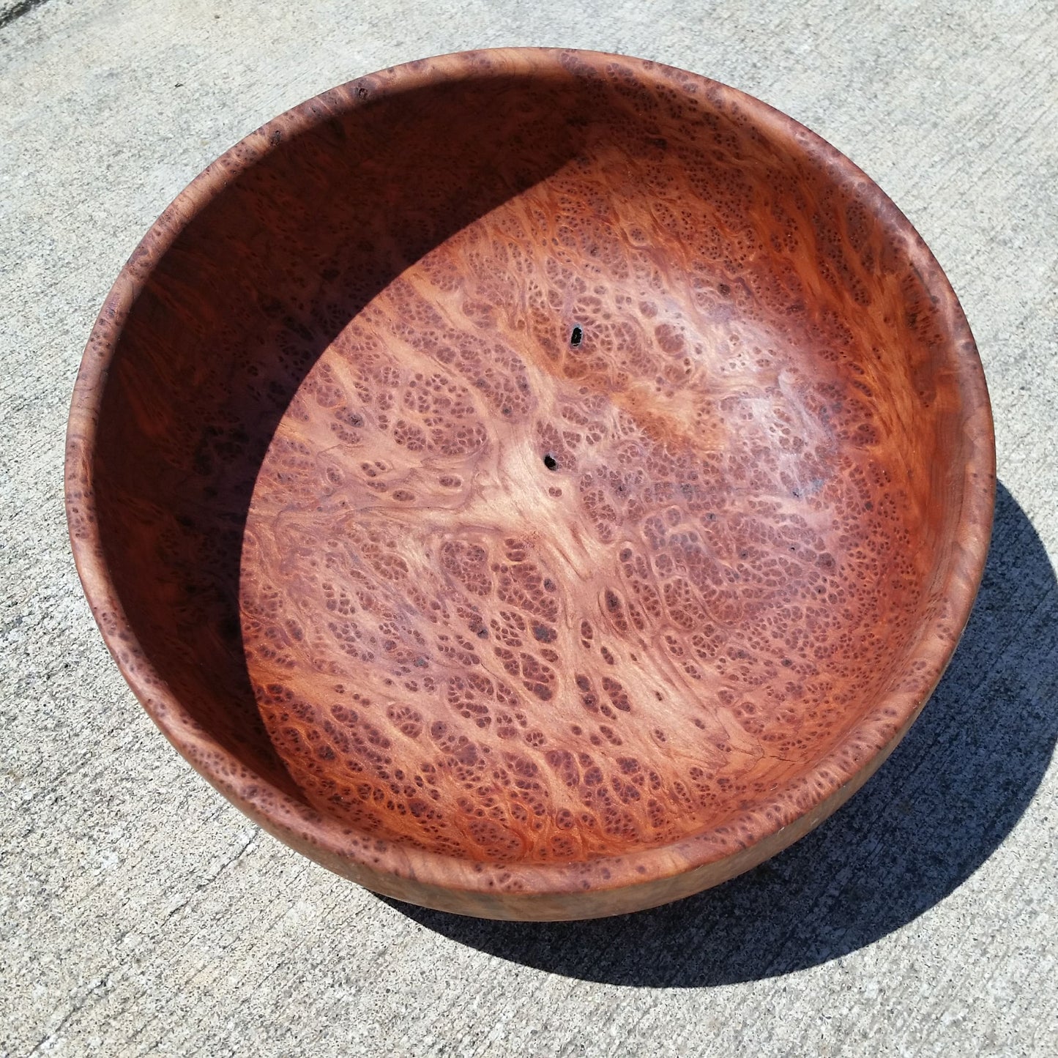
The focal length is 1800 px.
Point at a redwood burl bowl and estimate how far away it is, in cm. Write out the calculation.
Pixel: (530, 482)
Edge pixels: (66, 463), (987, 501)
Size in the image = sqrt((987 - 66)^2 + (501 - 463)^2) = 922 px
Actual size: about 29.5 cm
Distance = focal length * actual size / size in the image = 1800 * 29.5 / 922 = 57.6 cm
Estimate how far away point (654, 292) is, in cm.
62.2
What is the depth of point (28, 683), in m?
0.626
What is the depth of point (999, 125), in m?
0.764
